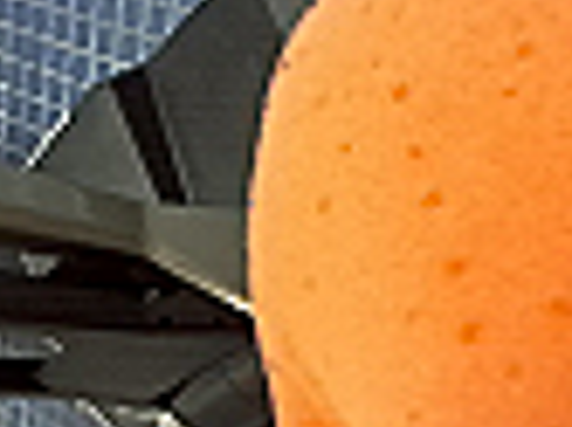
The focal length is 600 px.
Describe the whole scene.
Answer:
A smooth orange object with darker specks fills the right side of this blurry close-up. To its left are dark grey and black angular parts, which may belong to a gripper. A blue surface with a pale grid-like pattern shows in the upper left corner.
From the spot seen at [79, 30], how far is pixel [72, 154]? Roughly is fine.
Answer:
about 46 cm
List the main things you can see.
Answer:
A speckled orange object, dark angular parts, a blue patterned surface
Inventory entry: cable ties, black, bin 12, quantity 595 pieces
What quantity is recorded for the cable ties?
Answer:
595 pieces
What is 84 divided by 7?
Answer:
12
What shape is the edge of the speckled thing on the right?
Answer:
Its visible edge is a smooth, rounded curve.
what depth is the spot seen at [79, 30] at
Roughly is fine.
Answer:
about 103 cm
